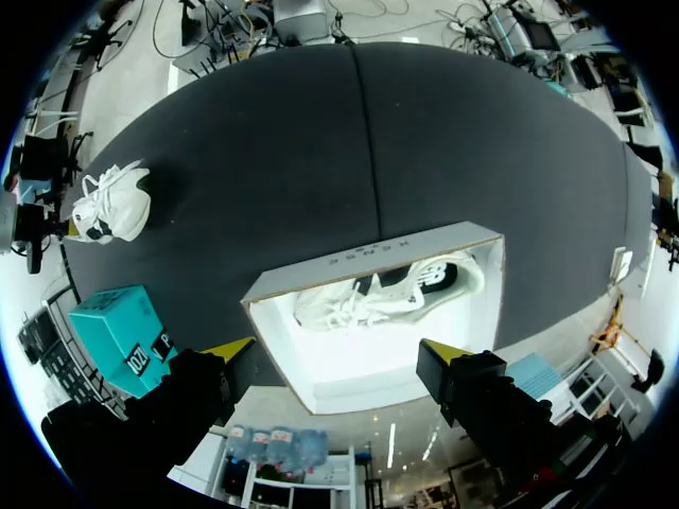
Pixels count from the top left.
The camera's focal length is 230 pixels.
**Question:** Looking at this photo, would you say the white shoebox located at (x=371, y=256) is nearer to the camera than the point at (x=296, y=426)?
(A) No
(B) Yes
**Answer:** B

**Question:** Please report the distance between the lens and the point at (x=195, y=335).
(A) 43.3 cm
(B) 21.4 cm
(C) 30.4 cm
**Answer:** A

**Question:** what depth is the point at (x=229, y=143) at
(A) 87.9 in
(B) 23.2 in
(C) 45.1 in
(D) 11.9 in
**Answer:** D

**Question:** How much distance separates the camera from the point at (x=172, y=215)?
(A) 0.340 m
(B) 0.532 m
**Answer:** A

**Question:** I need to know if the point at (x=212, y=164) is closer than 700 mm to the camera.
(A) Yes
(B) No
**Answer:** A

